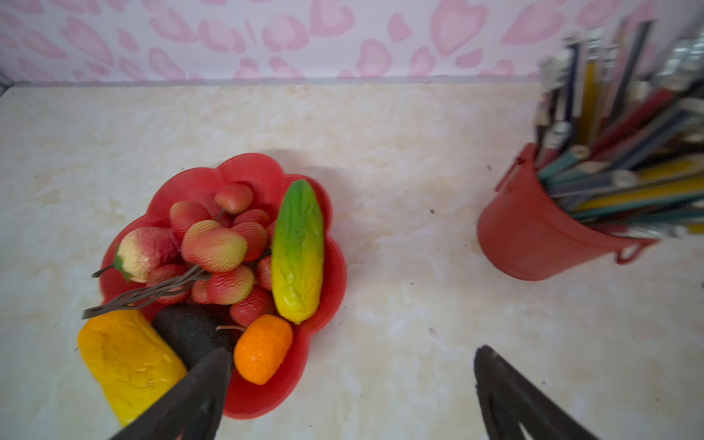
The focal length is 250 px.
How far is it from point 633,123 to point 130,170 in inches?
21.03

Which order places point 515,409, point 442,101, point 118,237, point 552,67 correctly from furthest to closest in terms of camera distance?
point 442,101
point 118,237
point 552,67
point 515,409

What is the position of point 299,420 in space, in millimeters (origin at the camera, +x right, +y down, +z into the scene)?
(-46, 173, 227)

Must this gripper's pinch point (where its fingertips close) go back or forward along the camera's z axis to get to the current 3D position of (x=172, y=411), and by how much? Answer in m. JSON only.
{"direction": "back", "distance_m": 0.029}

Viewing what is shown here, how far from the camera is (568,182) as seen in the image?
145mm

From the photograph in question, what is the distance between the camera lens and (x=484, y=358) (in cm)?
8.6

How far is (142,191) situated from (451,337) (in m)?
0.436

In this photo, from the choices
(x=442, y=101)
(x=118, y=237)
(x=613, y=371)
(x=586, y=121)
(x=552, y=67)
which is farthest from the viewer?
(x=442, y=101)

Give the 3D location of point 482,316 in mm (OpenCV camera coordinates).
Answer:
(132, 89, 246)

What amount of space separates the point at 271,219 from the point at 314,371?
16.3cm

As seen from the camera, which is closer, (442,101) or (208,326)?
(208,326)

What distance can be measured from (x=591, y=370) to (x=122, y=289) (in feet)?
1.489

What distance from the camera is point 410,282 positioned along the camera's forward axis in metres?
0.266

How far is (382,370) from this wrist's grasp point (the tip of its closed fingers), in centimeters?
16.8

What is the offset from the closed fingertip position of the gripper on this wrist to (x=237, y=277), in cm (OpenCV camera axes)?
(-10.0, -0.3, 12.7)

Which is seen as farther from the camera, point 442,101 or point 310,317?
point 442,101

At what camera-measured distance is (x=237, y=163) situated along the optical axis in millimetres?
292

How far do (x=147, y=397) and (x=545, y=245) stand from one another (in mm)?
318

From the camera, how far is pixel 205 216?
0.254 m

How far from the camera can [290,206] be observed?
23.6 centimetres

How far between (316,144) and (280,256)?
0.186 metres

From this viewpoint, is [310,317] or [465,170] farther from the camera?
[465,170]

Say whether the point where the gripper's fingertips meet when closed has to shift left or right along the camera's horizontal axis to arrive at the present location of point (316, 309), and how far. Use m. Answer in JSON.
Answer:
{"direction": "left", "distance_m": 0.030}

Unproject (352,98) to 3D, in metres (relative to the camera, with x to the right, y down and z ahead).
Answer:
(0.005, -0.176, 0.381)

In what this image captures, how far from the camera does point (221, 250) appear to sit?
19.6 centimetres

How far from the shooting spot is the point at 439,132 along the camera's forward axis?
1.113 feet

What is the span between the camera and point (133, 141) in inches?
15.52
